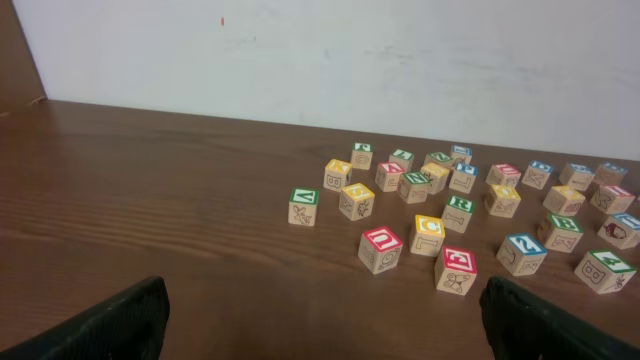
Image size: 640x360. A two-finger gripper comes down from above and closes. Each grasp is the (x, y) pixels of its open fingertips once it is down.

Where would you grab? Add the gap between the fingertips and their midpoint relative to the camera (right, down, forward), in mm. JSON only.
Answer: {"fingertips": [[280, 210], [325, 215]], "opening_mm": 52, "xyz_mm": [-22, 37, 376]}

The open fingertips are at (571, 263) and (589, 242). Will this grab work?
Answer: No

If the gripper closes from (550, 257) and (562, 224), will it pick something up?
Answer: Yes

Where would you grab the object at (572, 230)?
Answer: [[531, 232], [580, 243]]

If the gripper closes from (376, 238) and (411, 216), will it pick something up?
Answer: No

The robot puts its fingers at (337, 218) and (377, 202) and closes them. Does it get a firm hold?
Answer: Yes

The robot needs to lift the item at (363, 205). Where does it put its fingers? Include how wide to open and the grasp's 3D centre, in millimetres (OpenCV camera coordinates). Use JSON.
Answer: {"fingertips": [[332, 211], [377, 204]], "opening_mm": 62, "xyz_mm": [40, 33, 394]}

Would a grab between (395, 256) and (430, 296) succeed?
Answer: No

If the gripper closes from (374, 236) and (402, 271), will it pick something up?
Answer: Yes

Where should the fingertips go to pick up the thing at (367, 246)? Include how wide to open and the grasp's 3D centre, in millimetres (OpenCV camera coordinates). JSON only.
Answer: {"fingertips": [[355, 235], [404, 280]], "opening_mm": 72, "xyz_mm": [56, 76, 328]}

